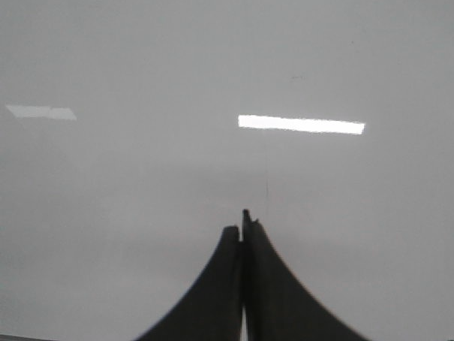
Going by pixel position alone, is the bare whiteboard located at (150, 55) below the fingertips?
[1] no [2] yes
[1]
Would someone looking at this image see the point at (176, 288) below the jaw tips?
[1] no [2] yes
[2]
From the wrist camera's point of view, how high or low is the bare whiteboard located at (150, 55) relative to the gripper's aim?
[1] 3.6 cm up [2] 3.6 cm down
[1]
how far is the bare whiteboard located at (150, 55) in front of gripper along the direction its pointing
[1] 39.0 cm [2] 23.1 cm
[2]
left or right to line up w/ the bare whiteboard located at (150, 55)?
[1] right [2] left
[2]
